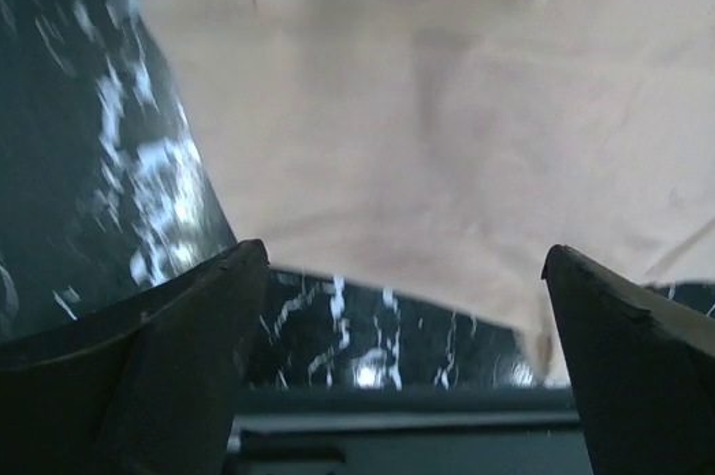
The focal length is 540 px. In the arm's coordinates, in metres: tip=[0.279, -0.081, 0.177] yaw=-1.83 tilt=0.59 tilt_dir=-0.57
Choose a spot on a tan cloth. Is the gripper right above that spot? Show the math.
Tan cloth: at (454, 62)
Spot straight below the gripper: (354, 132)
Offset right in the picture ≈ 0.055 m
Offset up in the picture ≈ 0.039 m
Picture right, in the arm's axes = (cos(yaw), sin(yaw)) = (cos(-1.83), sin(-1.83)) = (-0.256, -0.967)
Picture up, in the arm's axes = (-sin(yaw), cos(yaw)) = (0.967, -0.256)
Move = offset right × picture right + offset up × picture up = 0.055 × (-0.256, -0.967) + 0.039 × (0.967, -0.256) = (0.024, -0.063) m
New position = tip + move = (0.279, -0.081) + (0.024, -0.063) = (0.303, -0.144) m
Length of the move = √(0.024² + (-0.063)²) = 0.067 m
Lined up (within 0.02 m)? 0.067 ≥ 0.02, so no
